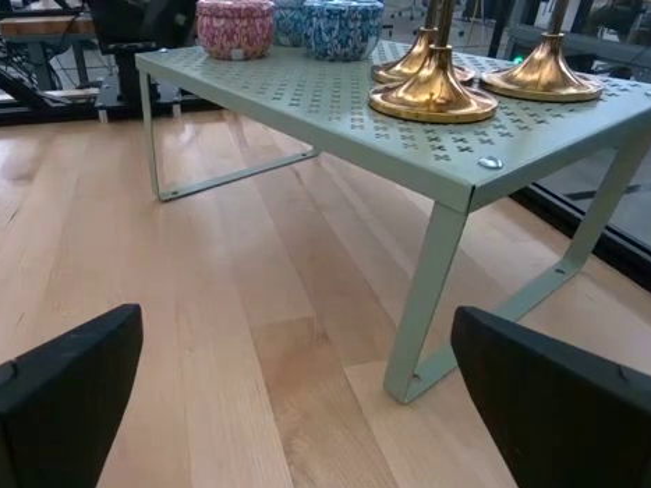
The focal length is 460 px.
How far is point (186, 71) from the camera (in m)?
0.331
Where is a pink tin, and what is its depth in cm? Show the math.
Pixel: (236, 23)
Opposite edges: (197, 29), (273, 29)
Span in pixels = 273 − 197 = 76 px
True span ≈ 6.2 cm
Distance = focal length × true span ÷ span in pixels = 460 × 6.2 ÷ 76 = 37.5 cm
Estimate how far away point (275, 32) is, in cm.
39.5
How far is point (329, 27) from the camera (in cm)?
35.4
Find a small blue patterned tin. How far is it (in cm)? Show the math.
Pixel: (343, 21)
Opposite edges: (304, 30), (379, 30)
Span in pixels = 379 − 304 = 75 px
True span ≈ 5.9 cm
Distance = focal length × true span ÷ span in pixels = 460 × 5.9 ÷ 75 = 36.2 cm
